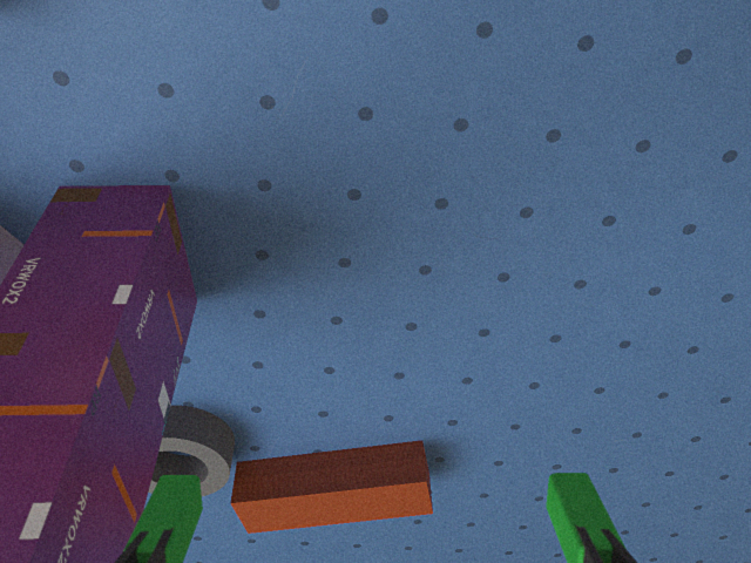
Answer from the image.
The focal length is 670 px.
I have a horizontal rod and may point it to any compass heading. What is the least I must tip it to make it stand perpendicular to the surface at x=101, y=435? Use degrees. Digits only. 0
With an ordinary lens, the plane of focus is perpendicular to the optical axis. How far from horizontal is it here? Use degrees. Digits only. 41
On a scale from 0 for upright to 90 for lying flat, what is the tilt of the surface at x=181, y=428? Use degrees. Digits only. 0
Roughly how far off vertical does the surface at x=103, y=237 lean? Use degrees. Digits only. 0
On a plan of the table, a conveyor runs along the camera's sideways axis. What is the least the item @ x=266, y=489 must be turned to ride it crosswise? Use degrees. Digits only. 82
